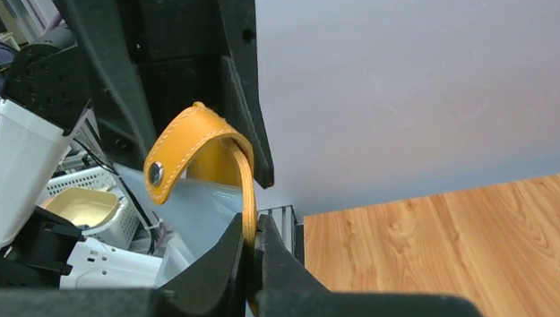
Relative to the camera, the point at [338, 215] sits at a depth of 74.8 cm.
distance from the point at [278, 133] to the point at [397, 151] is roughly 22.4 cm
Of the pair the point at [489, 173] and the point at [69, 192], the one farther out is the point at [69, 192].
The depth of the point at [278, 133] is 70.9 cm.
